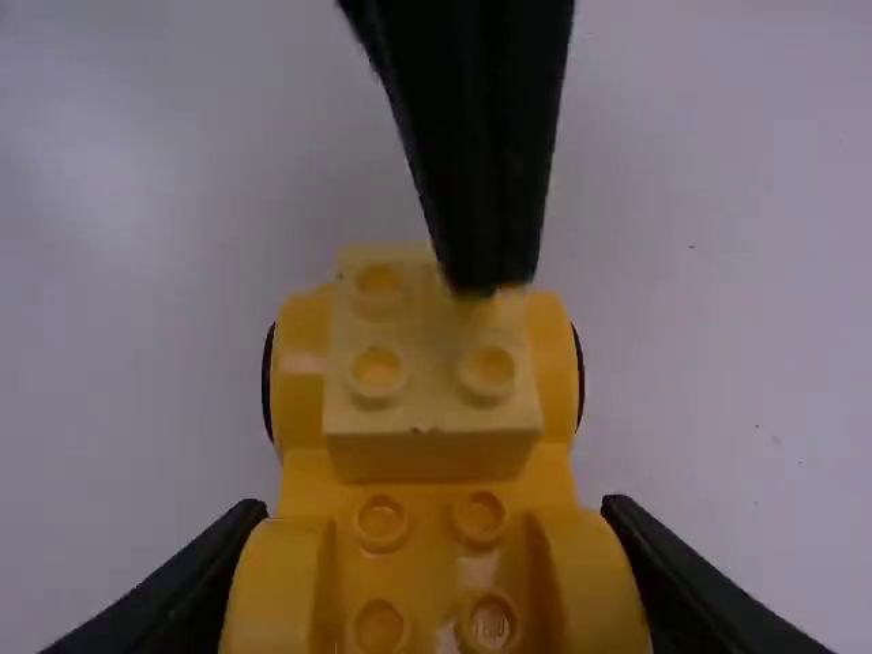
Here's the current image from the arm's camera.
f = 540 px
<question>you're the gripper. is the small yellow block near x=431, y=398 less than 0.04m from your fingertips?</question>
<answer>yes</answer>
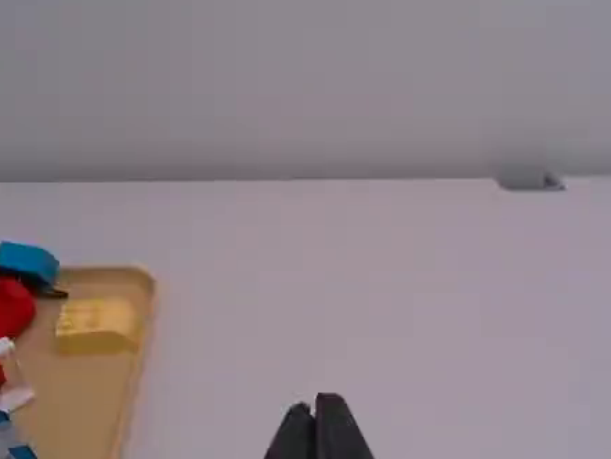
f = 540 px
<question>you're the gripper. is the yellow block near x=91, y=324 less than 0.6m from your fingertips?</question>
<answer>yes</answer>
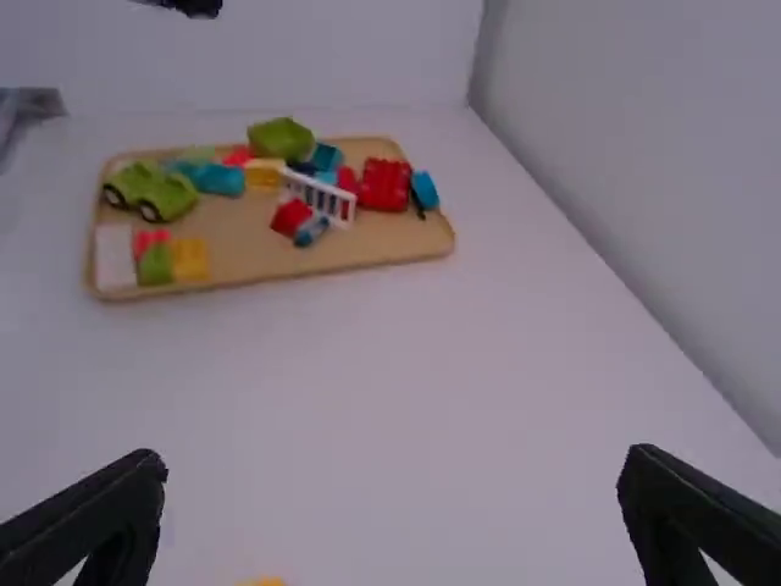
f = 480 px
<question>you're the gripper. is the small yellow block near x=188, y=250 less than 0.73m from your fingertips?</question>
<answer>yes</answer>
